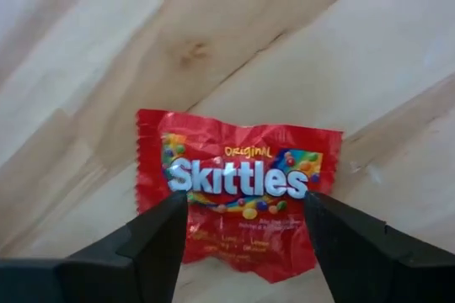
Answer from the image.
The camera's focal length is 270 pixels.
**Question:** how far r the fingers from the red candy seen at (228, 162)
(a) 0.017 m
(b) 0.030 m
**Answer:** a

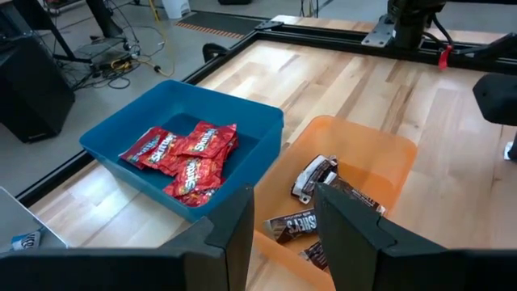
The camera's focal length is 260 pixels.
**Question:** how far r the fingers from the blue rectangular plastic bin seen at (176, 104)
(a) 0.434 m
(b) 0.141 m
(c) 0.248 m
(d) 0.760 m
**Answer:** a

